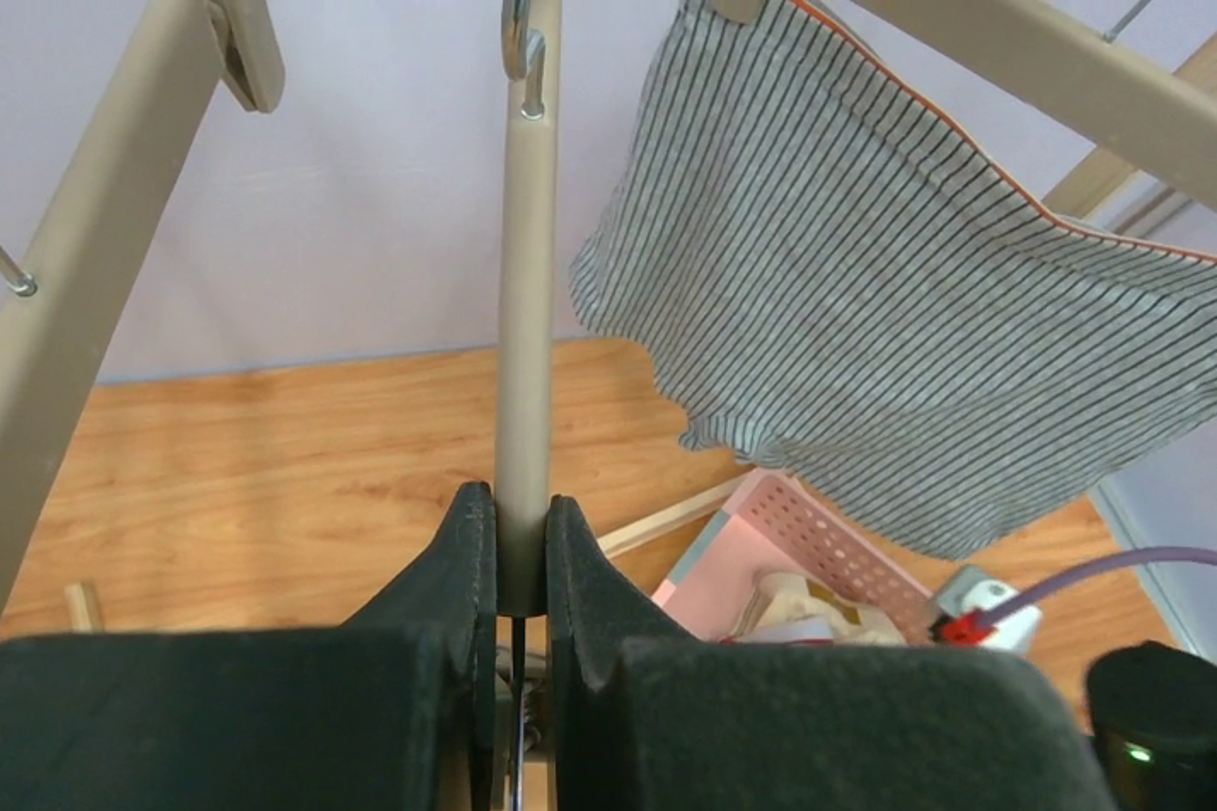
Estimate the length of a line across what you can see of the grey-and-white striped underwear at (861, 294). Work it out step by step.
True size ~ 29.0 cm
Opposite edges: (631, 156), (1132, 458)
Apparent size = sqrt((1132 - 631)**2 + (458 - 156)**2) = 585 px
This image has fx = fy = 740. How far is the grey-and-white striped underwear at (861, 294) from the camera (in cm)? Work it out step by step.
Depth = focal length * true size / apparent size = 740 * 29.0 / 585 = 36.7 cm
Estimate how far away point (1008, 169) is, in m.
0.662
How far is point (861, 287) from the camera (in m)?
0.361
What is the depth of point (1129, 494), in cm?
83.4
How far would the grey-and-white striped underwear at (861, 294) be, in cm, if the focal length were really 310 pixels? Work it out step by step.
Depth = focal length * true size / apparent size = 310 * 29.0 / 585 = 15.4 cm
